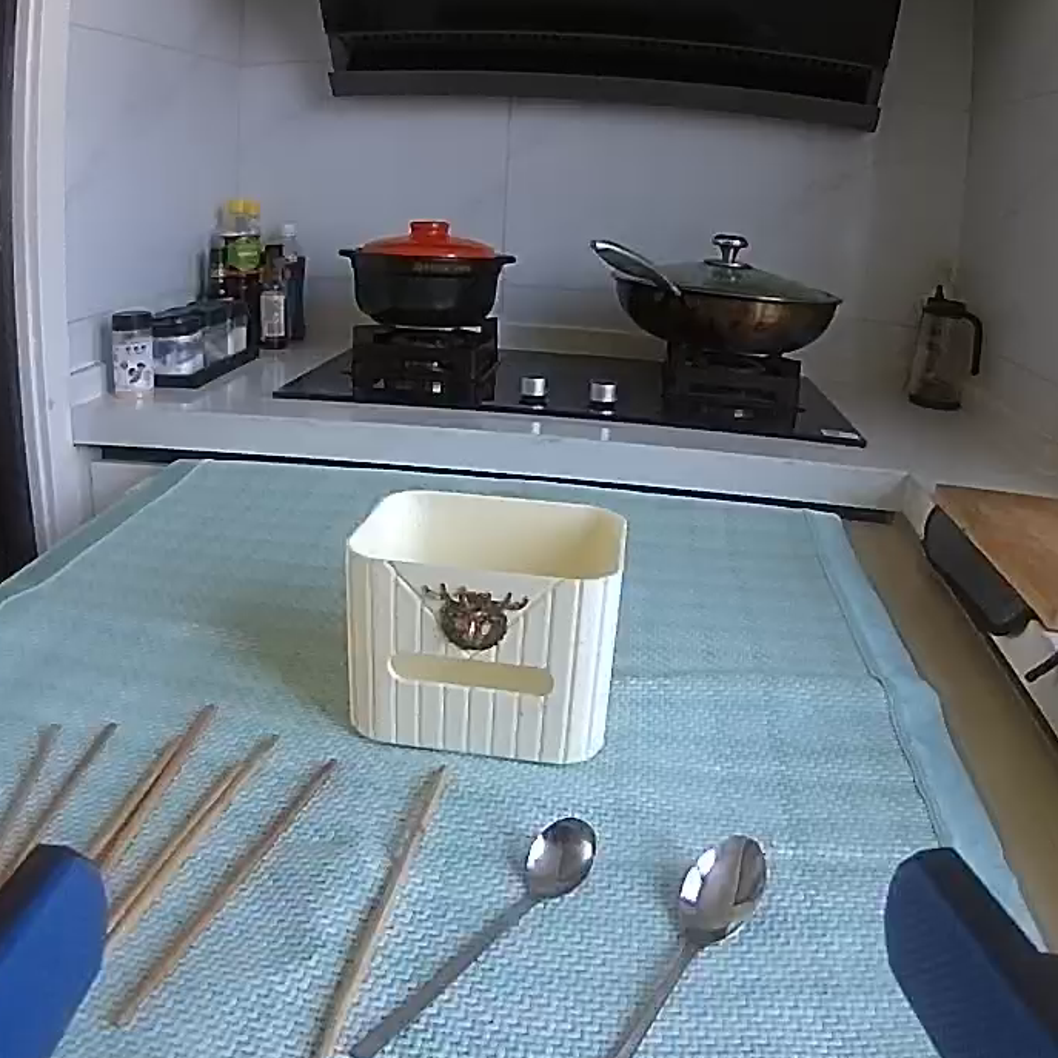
Sorting the larger spoon at pixel <724, 884> and the smaller spoon at pixel <562, 849> by pixel x in ascending order, which comes first, the smaller spoon at pixel <562, 849> or the larger spoon at pixel <724, 884>? The smaller spoon.
Which of the larger spoon at pixel <724, 884> or the smaller spoon at pixel <562, 849> does not have the other one to its right, from the camera's view? The larger spoon.
